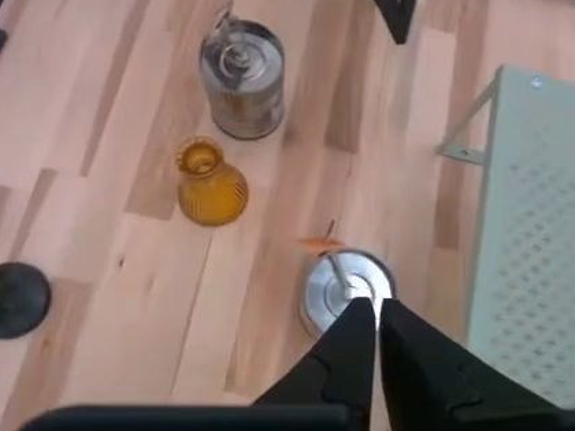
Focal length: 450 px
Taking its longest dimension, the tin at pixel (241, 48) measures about 112 mm.
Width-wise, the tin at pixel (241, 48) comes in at 69 mm.
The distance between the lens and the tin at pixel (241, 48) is 389 mm.
